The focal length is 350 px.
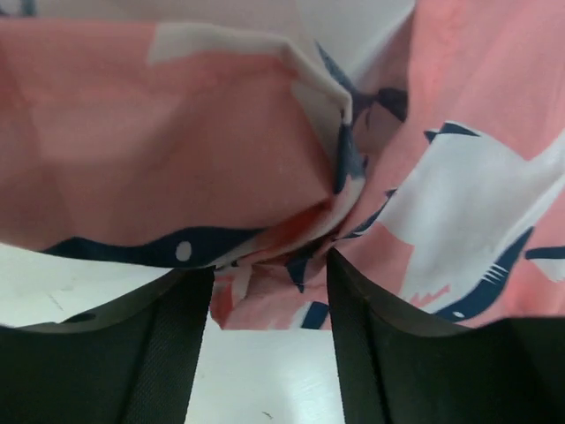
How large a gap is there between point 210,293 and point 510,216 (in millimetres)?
153

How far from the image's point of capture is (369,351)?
7.8 cm

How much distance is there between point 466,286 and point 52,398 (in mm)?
196

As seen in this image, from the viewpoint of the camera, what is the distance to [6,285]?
138 mm

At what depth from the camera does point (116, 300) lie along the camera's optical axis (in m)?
0.089

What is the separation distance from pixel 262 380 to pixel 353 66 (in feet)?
0.594

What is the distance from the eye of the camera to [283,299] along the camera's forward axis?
0.483 ft

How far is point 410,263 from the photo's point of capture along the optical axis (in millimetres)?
171

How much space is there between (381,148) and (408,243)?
57 millimetres

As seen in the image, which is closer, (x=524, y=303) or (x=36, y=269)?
(x=36, y=269)

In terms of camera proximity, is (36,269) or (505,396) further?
(36,269)

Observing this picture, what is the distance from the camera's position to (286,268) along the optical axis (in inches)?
5.60

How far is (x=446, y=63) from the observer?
0.403ft

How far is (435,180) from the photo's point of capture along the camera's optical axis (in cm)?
15.1

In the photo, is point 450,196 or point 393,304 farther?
point 450,196

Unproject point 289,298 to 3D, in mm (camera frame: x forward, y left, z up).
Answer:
(148, -3, -35)

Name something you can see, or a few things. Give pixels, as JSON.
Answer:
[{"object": "shorts", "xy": [291, 239]}]

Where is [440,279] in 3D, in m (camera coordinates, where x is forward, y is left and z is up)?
(0.185, -0.085, -0.034)
